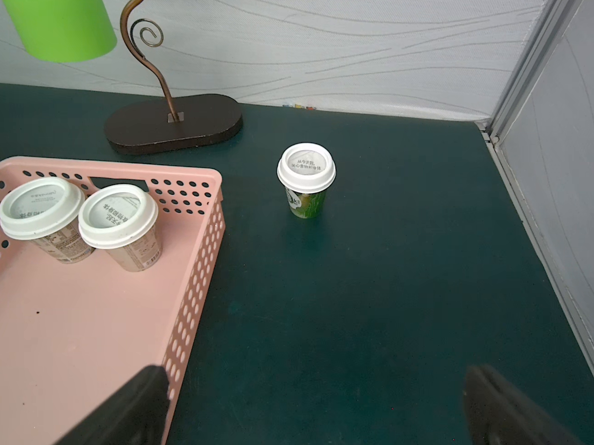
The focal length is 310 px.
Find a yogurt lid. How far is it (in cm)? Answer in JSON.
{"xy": [306, 166], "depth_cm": 38.5}
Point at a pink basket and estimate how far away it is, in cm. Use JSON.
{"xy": [4, 337], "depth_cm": 30.9}
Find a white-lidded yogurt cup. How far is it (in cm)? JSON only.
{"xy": [120, 212], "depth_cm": 32.7}
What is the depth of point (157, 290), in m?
0.35
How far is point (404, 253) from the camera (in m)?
0.40
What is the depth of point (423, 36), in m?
0.51
